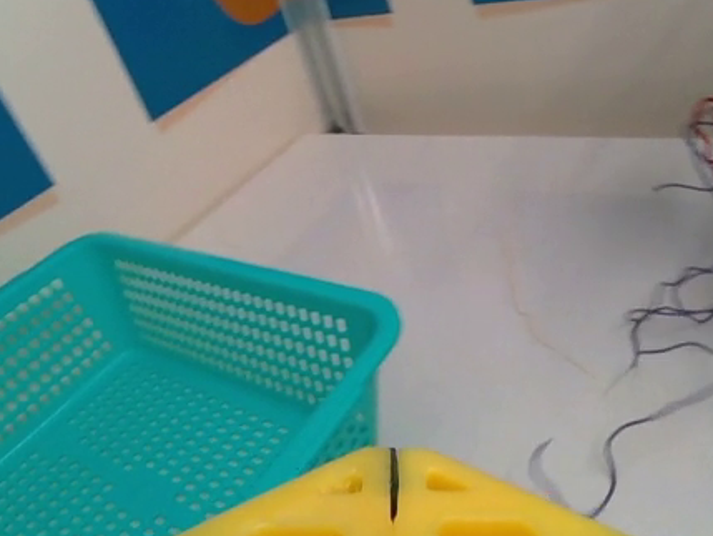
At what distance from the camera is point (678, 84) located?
64.9 centimetres

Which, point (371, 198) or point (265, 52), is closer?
point (371, 198)

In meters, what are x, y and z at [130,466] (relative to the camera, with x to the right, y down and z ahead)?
(-0.159, 0.140, 0.474)

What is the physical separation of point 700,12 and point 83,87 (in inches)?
23.52

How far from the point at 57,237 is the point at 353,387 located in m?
0.428

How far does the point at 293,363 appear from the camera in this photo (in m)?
0.445

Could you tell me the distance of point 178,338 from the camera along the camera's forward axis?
1.741ft

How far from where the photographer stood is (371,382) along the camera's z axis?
360 mm

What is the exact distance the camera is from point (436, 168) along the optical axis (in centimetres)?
70.5

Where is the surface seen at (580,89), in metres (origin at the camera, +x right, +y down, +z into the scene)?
(0.252, -0.200, 0.713)

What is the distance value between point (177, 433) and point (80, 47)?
383mm

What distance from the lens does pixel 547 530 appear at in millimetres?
69

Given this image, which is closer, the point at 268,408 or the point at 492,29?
the point at 268,408

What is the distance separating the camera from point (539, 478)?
373 mm

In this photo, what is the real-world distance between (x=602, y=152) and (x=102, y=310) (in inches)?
19.16

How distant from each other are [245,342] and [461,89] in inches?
18.83

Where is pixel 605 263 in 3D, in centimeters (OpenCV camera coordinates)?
(19.4, -0.3, 50.0)

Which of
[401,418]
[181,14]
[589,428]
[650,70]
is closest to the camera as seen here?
[589,428]

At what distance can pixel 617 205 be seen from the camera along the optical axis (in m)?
0.556

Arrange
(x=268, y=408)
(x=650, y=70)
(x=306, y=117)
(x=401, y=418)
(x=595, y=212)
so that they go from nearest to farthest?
1. (x=401, y=418)
2. (x=268, y=408)
3. (x=595, y=212)
4. (x=650, y=70)
5. (x=306, y=117)

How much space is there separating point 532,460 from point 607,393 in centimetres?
6.7

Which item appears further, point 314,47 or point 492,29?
point 314,47

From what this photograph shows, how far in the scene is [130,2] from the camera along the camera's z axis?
2.164 ft
